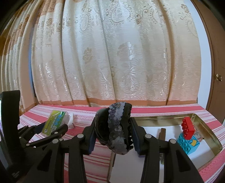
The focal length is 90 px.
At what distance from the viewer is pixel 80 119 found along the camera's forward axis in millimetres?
336

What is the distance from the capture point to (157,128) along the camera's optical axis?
24.4 centimetres

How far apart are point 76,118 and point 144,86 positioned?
0.336 metres

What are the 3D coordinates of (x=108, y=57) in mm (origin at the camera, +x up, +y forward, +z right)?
(177, 363, -22)

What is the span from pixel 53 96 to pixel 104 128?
53.4 centimetres

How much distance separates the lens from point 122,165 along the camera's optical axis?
0.477 feet

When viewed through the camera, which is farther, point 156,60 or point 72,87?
point 72,87

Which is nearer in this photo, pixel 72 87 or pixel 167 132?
pixel 167 132

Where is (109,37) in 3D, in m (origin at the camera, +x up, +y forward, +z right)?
(0.277, 0.331, -0.018)

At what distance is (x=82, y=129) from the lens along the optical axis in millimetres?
277

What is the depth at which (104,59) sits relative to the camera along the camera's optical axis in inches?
13.76

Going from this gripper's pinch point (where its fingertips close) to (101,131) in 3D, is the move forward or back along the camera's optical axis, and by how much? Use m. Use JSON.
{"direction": "back", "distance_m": 0.038}

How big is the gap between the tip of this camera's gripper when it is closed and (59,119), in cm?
12.8

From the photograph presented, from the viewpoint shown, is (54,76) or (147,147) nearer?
(147,147)

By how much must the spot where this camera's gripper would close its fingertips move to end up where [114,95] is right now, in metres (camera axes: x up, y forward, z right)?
(0.044, 0.290, 0.006)

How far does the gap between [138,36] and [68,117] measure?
388 millimetres

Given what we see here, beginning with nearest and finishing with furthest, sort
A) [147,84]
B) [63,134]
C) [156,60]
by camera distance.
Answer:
1. [63,134]
2. [156,60]
3. [147,84]

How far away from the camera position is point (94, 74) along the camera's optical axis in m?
0.391

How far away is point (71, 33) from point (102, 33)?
0.171m

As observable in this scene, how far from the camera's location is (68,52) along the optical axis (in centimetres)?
34.0

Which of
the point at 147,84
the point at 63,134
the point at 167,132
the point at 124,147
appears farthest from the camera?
the point at 147,84

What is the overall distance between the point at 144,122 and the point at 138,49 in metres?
0.289

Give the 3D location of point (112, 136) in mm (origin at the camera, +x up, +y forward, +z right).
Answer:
(-44, 89, -2)

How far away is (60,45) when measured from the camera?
0.329 meters

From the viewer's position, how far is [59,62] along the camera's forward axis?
1.191ft

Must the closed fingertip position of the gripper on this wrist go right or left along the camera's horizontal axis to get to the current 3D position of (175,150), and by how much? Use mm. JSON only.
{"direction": "right", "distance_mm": 52}

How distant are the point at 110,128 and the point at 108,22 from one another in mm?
459
